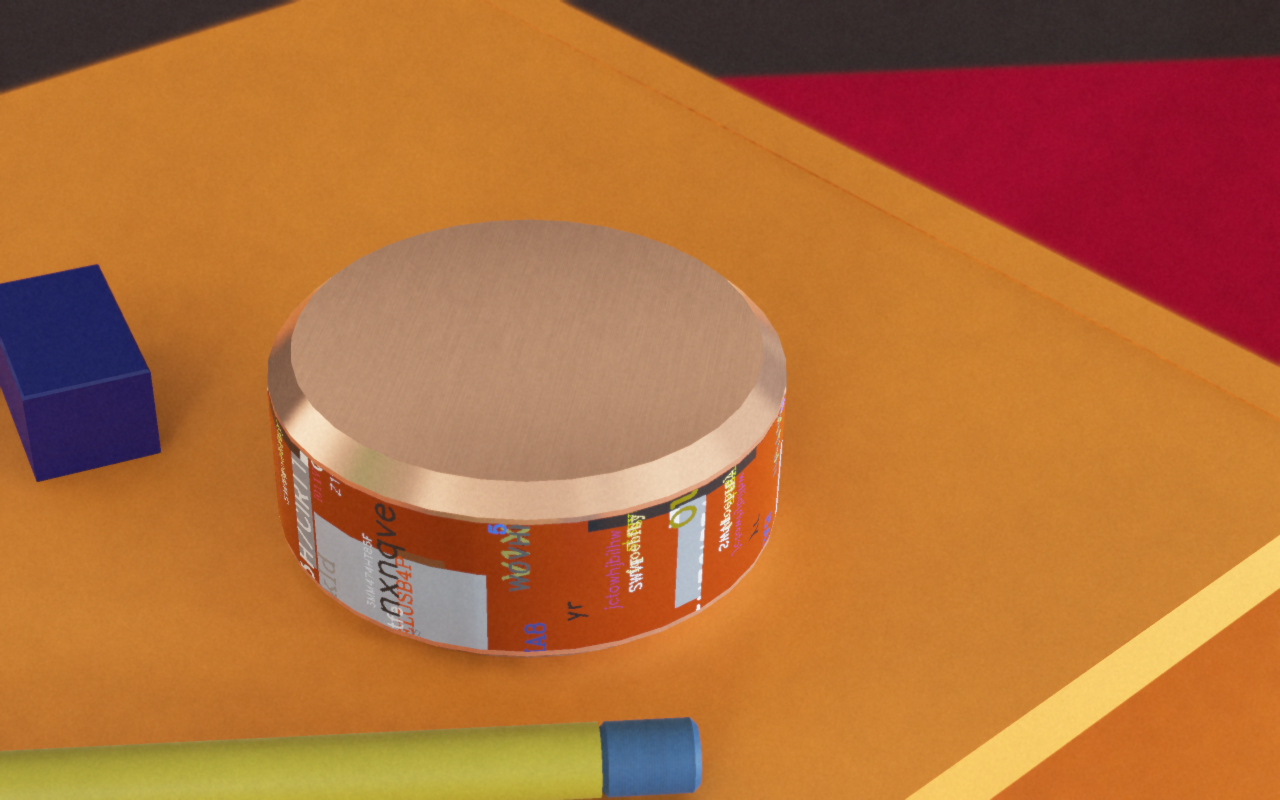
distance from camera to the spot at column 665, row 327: 345 millimetres
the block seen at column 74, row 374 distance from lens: 359 millimetres
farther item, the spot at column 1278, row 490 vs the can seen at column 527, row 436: The spot at column 1278, row 490
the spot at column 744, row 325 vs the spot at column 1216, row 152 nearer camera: The spot at column 744, row 325
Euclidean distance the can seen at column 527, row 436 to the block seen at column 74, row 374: 90 millimetres
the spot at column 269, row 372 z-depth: 338 millimetres
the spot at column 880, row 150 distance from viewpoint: 2754 millimetres
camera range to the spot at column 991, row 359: 403 millimetres
